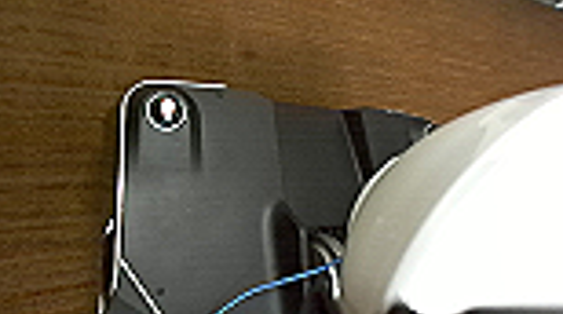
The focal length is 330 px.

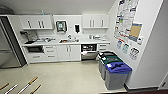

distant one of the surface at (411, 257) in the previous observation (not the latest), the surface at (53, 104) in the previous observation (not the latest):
The surface at (53, 104) in the previous observation (not the latest).
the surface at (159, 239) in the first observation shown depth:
411 mm.
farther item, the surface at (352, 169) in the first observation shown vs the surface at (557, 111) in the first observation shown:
The surface at (352, 169) in the first observation shown.
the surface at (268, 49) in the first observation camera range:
765 mm.
